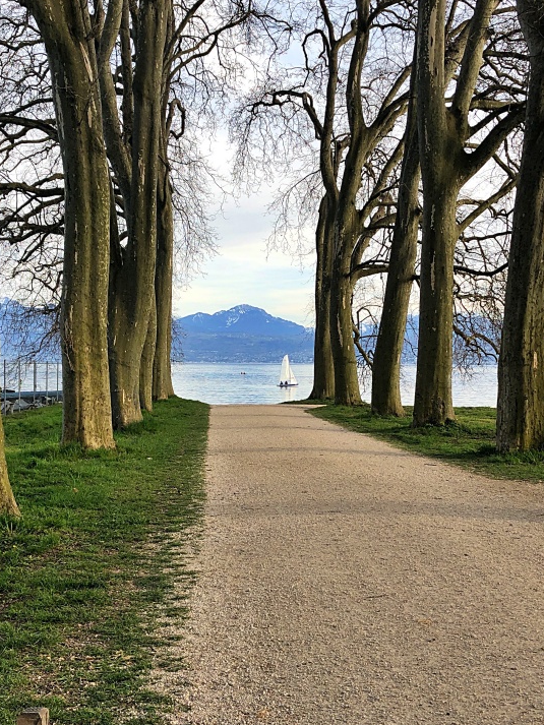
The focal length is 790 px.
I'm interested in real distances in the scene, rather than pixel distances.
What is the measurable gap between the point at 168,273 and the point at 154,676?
24.5m

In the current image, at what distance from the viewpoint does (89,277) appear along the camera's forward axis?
1161cm

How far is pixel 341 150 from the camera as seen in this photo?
28.3m

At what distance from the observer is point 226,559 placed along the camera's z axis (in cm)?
647

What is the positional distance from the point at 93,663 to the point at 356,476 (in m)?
6.71

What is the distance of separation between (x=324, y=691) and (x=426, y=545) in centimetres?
314

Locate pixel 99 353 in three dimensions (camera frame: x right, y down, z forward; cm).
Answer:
(-257, -12, 1185)

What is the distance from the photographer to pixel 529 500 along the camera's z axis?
8.82 meters

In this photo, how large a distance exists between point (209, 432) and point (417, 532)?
11.0m

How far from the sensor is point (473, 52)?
1596 cm

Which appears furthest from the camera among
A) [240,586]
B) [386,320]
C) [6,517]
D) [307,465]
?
[386,320]

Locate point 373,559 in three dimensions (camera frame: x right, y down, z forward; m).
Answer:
(0.83, 1.61, 6.36)

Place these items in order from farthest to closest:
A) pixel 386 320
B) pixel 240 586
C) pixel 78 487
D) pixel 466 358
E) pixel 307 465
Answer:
pixel 466 358 → pixel 386 320 → pixel 307 465 → pixel 78 487 → pixel 240 586

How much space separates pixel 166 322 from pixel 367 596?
24.2 metres

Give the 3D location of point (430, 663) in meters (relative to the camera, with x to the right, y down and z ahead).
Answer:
(0.86, 1.63, 4.19)

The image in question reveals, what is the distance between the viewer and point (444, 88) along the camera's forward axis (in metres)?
15.9

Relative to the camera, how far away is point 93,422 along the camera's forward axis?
11856 mm

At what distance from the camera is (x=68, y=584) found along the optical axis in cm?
561

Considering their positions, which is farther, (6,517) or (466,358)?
(466,358)

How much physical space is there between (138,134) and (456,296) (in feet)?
35.1

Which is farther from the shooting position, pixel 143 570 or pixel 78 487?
pixel 78 487

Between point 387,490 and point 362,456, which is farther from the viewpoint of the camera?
point 362,456

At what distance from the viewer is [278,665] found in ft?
13.8
